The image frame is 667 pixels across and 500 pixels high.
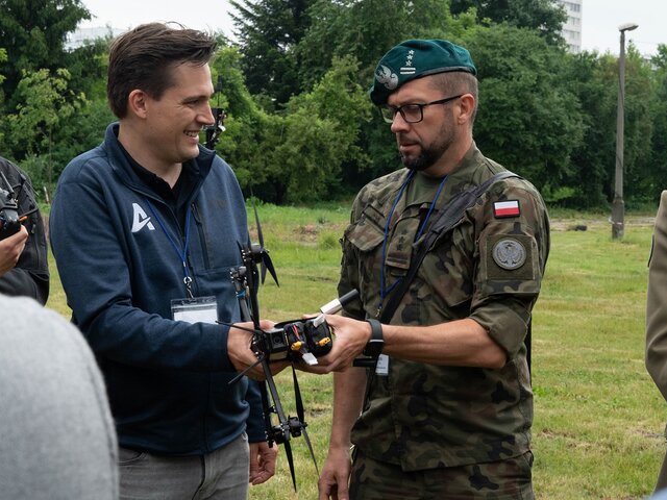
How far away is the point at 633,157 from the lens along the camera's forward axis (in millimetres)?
61244

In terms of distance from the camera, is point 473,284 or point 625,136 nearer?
point 473,284

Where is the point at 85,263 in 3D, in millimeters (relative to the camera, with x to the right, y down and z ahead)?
(-797, 42, 3248)

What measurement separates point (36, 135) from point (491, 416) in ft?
122

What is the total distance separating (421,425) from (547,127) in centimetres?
5436

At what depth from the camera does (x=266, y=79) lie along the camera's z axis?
216 ft

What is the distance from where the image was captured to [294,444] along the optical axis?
26.8 ft

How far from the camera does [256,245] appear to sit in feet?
11.2

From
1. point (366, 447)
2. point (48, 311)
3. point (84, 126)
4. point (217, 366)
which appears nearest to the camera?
point (48, 311)

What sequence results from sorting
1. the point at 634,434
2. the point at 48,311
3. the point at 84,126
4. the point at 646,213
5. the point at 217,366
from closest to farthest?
the point at 48,311 < the point at 217,366 < the point at 634,434 < the point at 84,126 < the point at 646,213

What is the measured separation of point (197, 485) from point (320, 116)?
50831 millimetres

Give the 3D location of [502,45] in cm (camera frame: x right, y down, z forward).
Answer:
(972, -1175, 5774)

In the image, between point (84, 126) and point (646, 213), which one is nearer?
point (84, 126)

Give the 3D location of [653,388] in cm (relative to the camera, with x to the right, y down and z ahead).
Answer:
(338, 145, 1059)

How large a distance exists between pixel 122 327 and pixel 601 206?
60.5 m

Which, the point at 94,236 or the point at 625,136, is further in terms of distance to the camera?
the point at 625,136

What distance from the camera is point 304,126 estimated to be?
50.3 m

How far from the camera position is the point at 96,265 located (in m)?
3.24

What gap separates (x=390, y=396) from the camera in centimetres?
379

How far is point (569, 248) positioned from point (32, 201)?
26.4 metres

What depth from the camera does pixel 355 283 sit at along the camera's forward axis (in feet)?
13.7

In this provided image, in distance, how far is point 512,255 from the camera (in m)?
3.51

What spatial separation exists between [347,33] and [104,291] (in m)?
57.0
